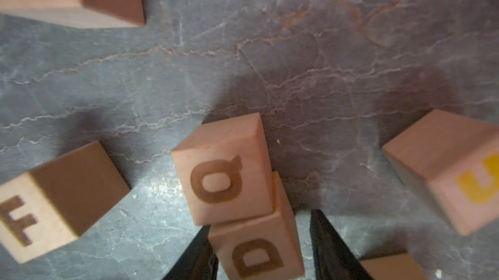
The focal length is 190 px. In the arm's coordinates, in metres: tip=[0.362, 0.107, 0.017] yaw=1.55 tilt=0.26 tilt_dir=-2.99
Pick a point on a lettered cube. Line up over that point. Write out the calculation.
Lettered cube: at (56, 198)
Where the gripper would land: (265, 223)
Error right in the image ≈ -0.078 m
Error up in the image ≈ 0.026 m
Image right, in the arm's axes = (cos(yaw), sin(yaw)) = (cos(1.55), sin(1.55)) = (0.021, 1.000)
Image up, in the arm's axes = (-sin(yaw), cos(yaw)) = (-1.000, 0.021)
Move = error right × image right + error up × image up = -0.078 × (0.021, 1.000) + 0.026 × (-1.000, 0.021) = (-0.028, -0.077) m
Goal = tip + move = (0.362, 0.107) + (-0.028, -0.077) = (0.334, 0.030) m
Distance to move = √((-0.028)² + (-0.077)²) = 0.082 m
Lined up to begin with (within 0.02 m)? 0.082 ≥ 0.02, so no
